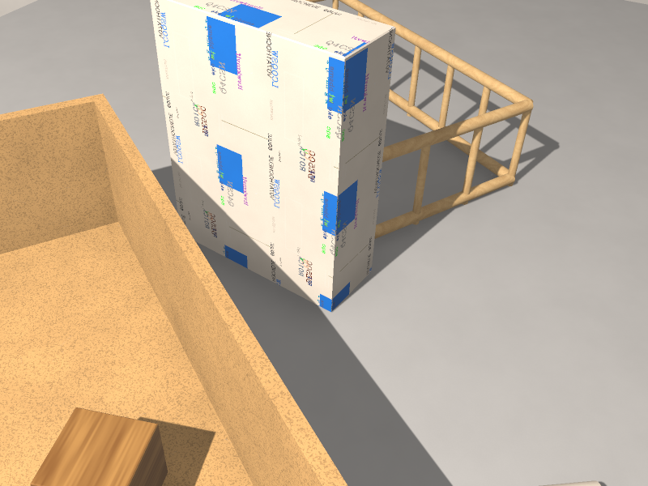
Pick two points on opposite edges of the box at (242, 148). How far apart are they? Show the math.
True size ≈ 16.8 cm
Endpoints: (168, 141), (381, 162)
Size in pixels = √((381 − 168)² + (162 − 141)²) = 214 px
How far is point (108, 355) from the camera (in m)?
0.489
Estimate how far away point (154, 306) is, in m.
0.528
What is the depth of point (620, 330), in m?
0.529
